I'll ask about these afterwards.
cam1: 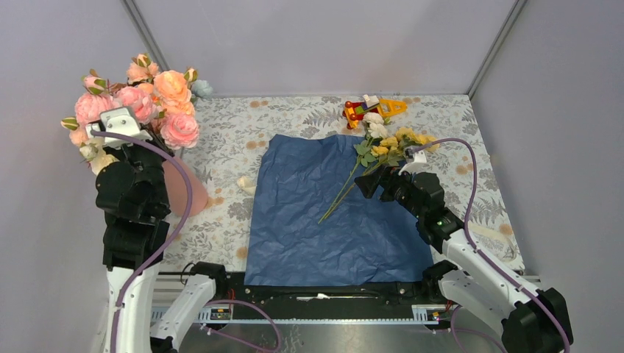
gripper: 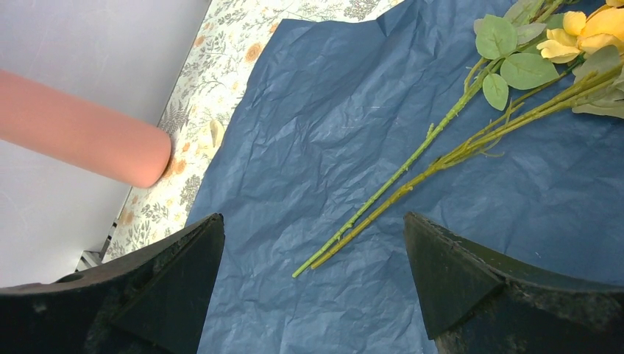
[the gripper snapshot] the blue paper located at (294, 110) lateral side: left
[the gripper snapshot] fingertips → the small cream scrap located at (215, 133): 43.3cm
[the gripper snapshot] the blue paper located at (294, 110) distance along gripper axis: 26.8cm
